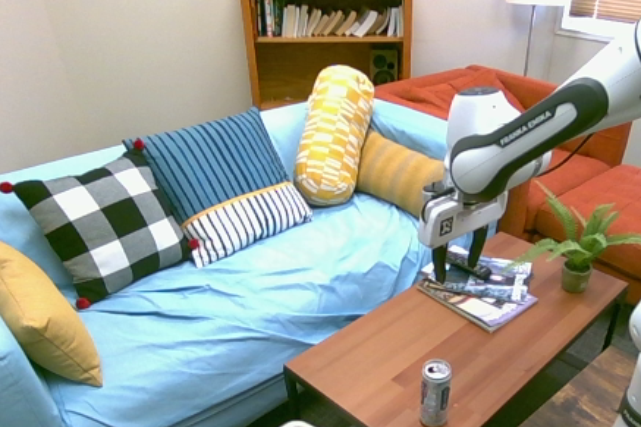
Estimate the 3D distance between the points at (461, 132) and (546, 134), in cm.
19.9
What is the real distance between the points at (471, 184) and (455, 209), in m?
0.16
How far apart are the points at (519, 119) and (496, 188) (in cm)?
10.3
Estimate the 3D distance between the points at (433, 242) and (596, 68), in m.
0.39
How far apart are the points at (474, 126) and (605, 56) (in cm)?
24.2
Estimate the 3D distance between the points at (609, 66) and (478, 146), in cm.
19.4
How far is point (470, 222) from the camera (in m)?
1.05
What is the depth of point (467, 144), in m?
0.84
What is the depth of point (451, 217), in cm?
100.7
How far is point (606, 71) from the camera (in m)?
0.71
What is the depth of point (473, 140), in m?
0.83
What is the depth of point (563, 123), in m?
0.74
